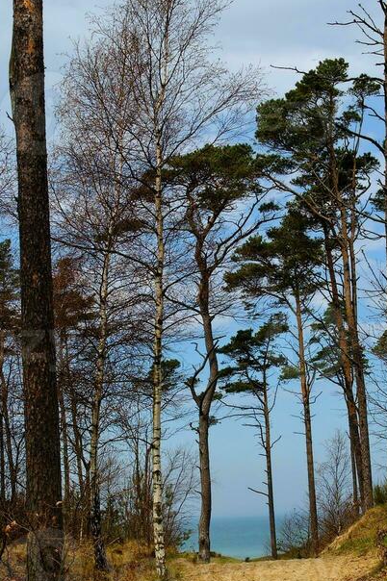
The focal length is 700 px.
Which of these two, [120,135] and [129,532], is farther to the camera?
[129,532]

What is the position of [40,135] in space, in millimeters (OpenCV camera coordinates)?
(-1749, -1772, 8301)

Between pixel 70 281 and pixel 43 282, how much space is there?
8.33m

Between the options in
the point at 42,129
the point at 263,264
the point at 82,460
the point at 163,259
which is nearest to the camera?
the point at 42,129

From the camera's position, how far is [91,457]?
12.8m

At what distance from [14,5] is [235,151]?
8384 millimetres

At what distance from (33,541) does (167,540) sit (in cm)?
1158

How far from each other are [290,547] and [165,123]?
716 inches

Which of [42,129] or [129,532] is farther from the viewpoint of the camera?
[129,532]

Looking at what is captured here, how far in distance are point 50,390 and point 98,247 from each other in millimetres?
5673

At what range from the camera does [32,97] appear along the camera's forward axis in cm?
832

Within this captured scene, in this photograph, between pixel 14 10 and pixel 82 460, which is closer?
pixel 14 10

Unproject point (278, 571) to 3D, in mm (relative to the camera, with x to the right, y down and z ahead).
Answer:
(1485, 4917, 11760)

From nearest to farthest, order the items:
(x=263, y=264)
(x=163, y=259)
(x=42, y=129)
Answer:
(x=42, y=129) → (x=163, y=259) → (x=263, y=264)

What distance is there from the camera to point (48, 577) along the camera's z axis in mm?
7240

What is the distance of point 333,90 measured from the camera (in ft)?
63.0

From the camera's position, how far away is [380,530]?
40.2 ft

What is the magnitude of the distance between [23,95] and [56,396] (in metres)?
3.47

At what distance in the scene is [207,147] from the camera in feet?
51.5

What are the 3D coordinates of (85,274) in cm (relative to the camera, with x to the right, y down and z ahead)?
(-220, -31, 1442)

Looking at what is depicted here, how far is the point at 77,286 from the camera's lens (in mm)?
14819

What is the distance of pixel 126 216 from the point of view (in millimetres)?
13555

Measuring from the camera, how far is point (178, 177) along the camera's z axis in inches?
587
